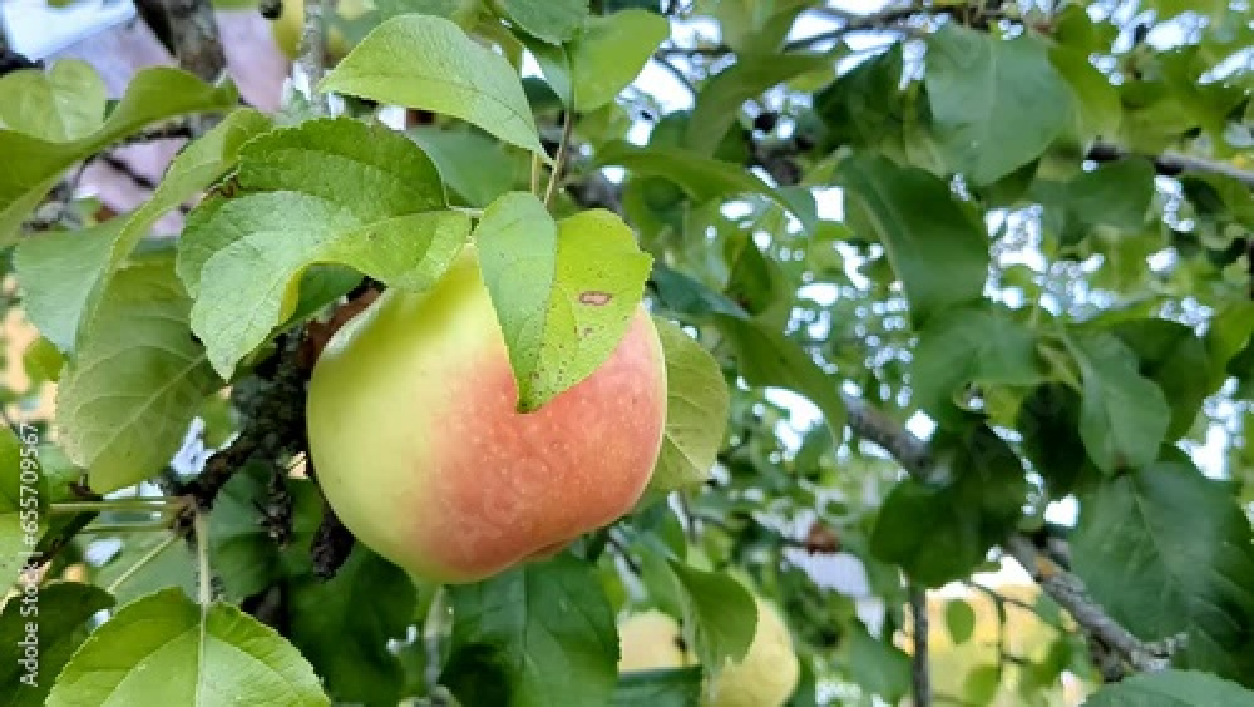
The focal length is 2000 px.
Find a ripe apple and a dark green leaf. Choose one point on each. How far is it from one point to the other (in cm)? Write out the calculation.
Ripe apple: pixel (472, 434), depth ≈ 41.4 cm
Dark green leaf: pixel (134, 379), depth ≈ 44.8 cm
Difference in the image plane ≈ 7.9 cm
Depth difference = 44.8 − 41.4 = 3.4 cm
Distance = √(difference in the image plane² + depth difference²) = √(7.9² + 3.4²) = 8.6 cm
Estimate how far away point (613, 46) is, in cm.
46.7
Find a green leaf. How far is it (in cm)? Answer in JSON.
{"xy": [312, 229], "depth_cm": 37.7}
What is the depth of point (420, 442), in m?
0.41
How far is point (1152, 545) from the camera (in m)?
0.59
